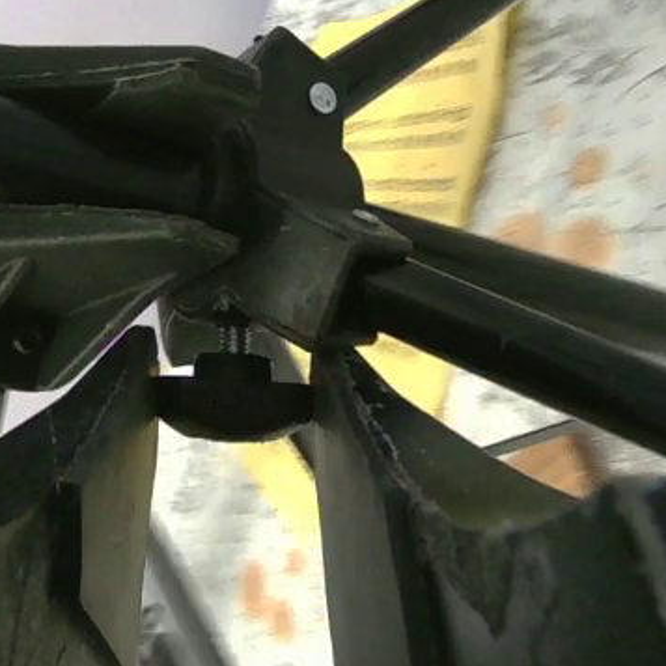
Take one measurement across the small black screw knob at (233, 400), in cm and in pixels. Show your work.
Physical size ≈ 1.5 cm
Opposite edges: (233, 353), (233, 441)
Apparent size = 441 - 353 = 88 px
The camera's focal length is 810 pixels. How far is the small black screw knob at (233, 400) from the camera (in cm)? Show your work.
Distance from the camera = focal length × physical size / apparent size = 810 × 1.5 / 88 = 13.8 cm
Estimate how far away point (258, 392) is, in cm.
13.9
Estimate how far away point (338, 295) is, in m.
0.13
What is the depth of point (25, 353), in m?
0.17
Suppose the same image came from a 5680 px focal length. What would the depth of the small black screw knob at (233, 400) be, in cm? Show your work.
Distance from the camera = focal length × physical size / apparent size = 5680 × 1.5 / 88 = 96.8 cm
